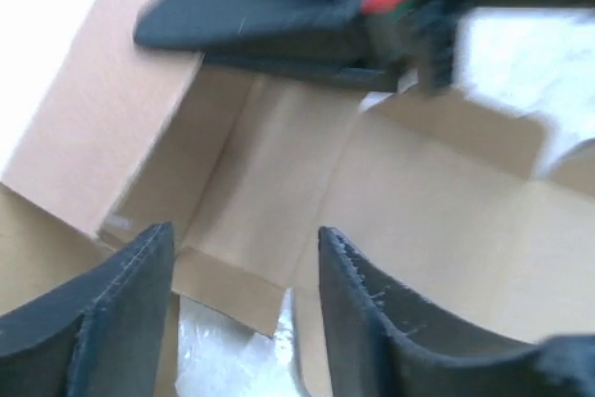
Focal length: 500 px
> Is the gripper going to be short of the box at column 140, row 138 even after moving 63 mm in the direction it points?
No
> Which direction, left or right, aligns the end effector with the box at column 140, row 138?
left
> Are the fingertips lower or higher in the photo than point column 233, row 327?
Higher
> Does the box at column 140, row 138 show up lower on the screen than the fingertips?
No
